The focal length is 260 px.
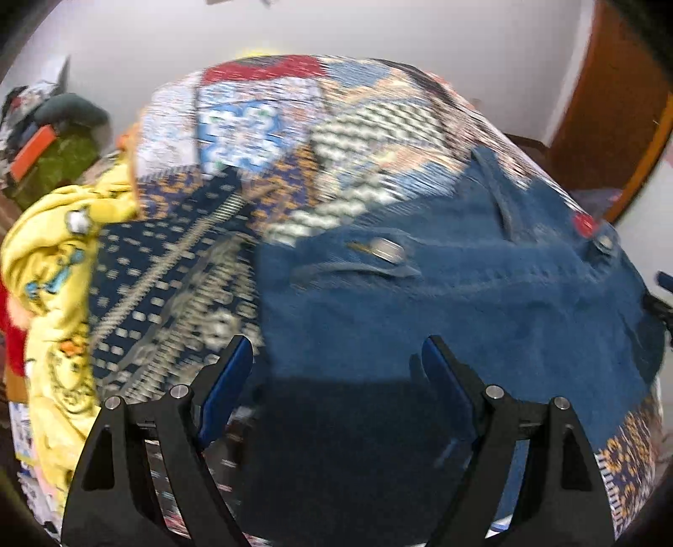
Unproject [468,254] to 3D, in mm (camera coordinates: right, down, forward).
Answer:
(101, -13, 179)

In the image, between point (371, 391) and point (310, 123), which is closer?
point (371, 391)

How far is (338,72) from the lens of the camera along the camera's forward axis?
1.281 feet

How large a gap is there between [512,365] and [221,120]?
0.45 meters

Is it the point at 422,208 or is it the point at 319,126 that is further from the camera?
the point at 319,126

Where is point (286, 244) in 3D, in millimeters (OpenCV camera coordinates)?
(-34, -19, 173)

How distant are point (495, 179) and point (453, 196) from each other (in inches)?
2.11

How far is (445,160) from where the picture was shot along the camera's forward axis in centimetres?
26.7

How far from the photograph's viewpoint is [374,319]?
0.15 metres

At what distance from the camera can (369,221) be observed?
194 millimetres

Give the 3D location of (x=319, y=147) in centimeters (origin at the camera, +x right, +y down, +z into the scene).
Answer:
(-2.1, -15.8, 30.1)

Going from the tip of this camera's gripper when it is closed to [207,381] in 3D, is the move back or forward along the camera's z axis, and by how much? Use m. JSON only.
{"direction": "back", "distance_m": 0.057}

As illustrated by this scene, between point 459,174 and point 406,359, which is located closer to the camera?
point 406,359

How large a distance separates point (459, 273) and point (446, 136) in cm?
26.9

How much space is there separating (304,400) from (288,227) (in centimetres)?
16.7

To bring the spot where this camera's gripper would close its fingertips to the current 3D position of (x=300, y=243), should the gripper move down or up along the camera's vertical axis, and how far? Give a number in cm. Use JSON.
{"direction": "up", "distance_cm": 5.5}

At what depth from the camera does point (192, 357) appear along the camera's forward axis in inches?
6.45

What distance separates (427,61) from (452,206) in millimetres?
1348

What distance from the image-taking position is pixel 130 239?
228 mm

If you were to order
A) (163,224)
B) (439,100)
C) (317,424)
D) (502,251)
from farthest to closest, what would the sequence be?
1. (439,100)
2. (163,224)
3. (502,251)
4. (317,424)

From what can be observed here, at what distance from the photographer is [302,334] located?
14.8 cm

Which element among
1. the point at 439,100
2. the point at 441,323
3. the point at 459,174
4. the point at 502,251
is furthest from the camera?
the point at 439,100

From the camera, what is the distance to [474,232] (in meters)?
0.19

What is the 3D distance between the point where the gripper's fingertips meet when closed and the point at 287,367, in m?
0.04

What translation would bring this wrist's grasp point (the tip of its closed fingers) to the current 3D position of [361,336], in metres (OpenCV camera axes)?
(0.015, 0.002, 0.015)

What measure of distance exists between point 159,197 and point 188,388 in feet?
1.10

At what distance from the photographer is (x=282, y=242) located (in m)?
0.17
